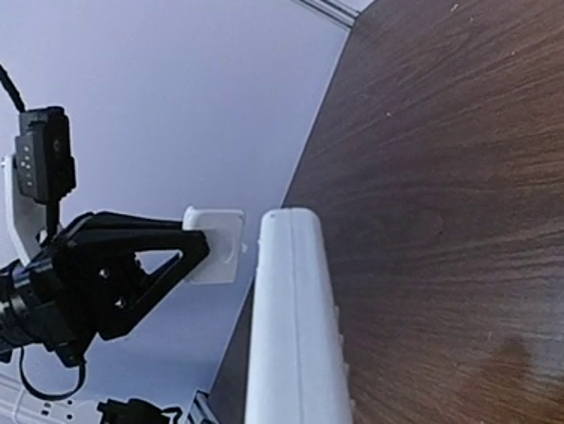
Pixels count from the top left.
I wonder if the spot at <190, 191> is further away from the camera than the spot at <326, 348>.
Answer:
Yes
Which one is deeper in the image, the spot at <271, 322> or the spot at <551, 188>?
Answer:
The spot at <551, 188>
Which has the lower depth value, the spot at <557, 265> or the spot at <15, 24>?
Answer:
The spot at <557, 265>
How far away does the spot at <229, 32> sit from the point where this was shot? Report lengths in centimetres.
Answer:
85.9 cm
